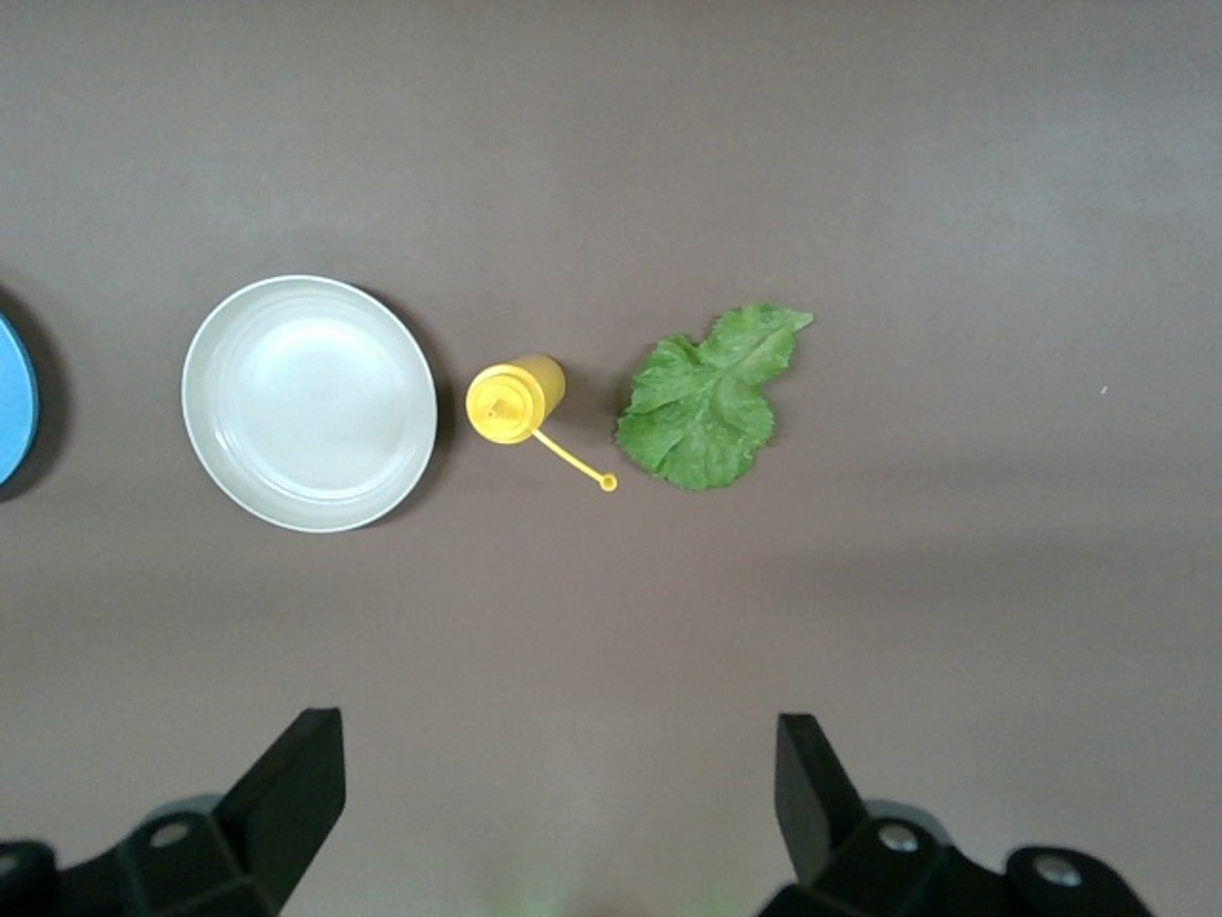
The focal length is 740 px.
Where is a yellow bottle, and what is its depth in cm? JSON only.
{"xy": [510, 396], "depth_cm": 43.7}
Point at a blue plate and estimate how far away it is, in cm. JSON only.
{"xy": [20, 390], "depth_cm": 57.8}
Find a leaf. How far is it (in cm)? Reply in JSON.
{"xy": [697, 419], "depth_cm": 57.8}
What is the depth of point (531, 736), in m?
0.646
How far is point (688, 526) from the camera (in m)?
0.602
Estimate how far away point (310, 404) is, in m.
0.585
